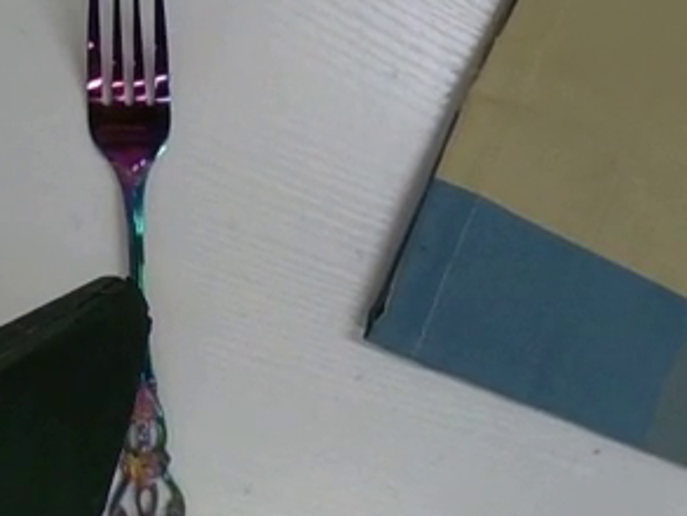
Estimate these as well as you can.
The spot at [123, 512] lies at roughly 335 millimetres from the camera.
Relative to the camera, the spot at [254, 343] sits at a depth of 337 millimetres.
Seen from the camera, of the iridescent fork at pixel [132, 153] and the spot at [73, 451] the further one is the iridescent fork at pixel [132, 153].
The depth at the spot at [177, 263] is 326 millimetres.
From the lens, the spot at [585, 118] is about 349 millimetres away.
The iridescent fork at pixel [132, 153] and the spot at [580, 481] are 222 millimetres apart.
